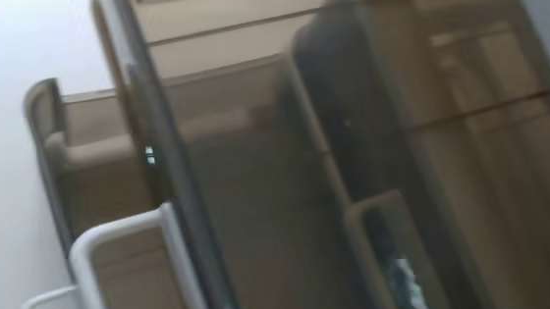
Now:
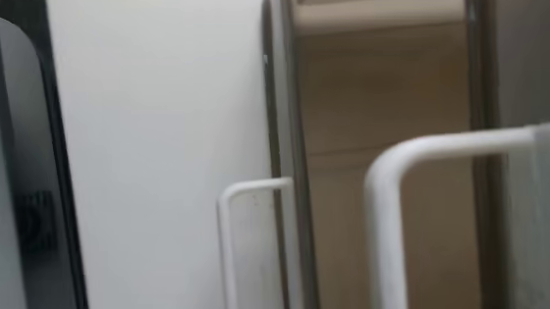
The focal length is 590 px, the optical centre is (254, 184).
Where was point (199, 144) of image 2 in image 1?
[3, 278]
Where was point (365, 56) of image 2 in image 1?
[135, 180]
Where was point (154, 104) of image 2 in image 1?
out of view
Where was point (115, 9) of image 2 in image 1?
out of view
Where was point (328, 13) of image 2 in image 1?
[98, 153]
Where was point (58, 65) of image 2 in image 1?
out of view
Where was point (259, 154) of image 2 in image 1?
[59, 275]
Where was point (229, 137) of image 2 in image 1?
[30, 266]
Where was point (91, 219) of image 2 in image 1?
out of view
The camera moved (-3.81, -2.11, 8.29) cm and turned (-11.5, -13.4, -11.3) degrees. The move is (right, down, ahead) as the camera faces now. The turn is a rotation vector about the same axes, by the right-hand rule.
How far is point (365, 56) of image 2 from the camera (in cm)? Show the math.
In image 1: (135, 180)
Lens distortion: small
With the camera's turn undone = (135, 180) rotated by (11.5, 13.4, 11.3) degrees = (288, 51)
Shift in x = 288 − 365 = -77 px
Pixels from centre = 288 − 254 = 34 px
Depth = (focal length × move right − pixels from centre × move ahead) / shift = (590 × (-3.81) − 34 × 8.29) / (-77) = (-2247.9 − 281.86) / (-77) = -2529.76 / (-77) = 32.9 cm
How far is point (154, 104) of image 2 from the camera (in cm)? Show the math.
In image 1: out of view, so can't triangulate
Depth ≈ 32.3 cm
